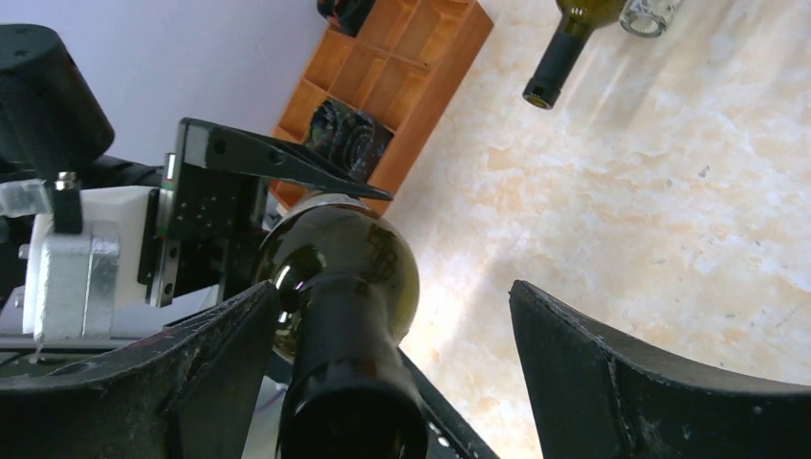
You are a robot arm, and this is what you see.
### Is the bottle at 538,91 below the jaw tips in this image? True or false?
false

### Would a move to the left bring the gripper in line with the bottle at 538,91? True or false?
false

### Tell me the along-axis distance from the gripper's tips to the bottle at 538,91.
roughly 9.3 inches

